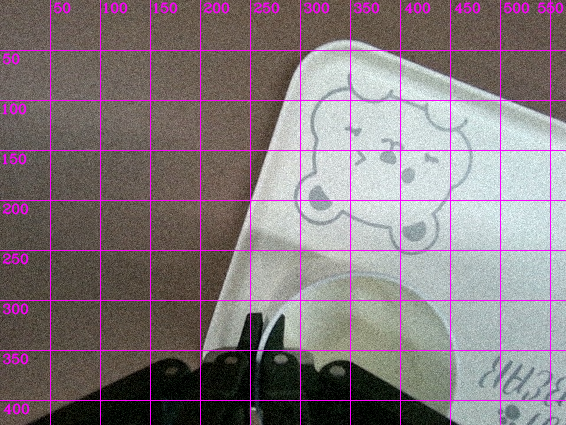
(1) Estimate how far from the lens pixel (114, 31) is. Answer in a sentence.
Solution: Its depth is about 19.3 centimeters.
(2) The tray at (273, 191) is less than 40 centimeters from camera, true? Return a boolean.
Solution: True
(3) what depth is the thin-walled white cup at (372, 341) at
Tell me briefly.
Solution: About 19.1 centimeters.
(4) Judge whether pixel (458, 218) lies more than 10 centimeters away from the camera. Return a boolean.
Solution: True
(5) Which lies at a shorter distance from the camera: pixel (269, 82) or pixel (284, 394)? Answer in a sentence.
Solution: Pixel (284, 394) is closest.
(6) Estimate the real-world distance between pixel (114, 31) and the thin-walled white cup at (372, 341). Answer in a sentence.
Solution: It comes to 22.8 centimeters.
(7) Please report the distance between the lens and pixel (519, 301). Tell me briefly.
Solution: 22.2 centimeters, roughly.
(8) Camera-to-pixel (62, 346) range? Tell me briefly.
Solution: Maybe 20.6 centimeters.
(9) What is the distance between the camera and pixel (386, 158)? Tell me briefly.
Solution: Approximately 20.7 centimeters.
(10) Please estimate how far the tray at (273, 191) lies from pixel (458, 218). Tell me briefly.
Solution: ~11.7 centimeters
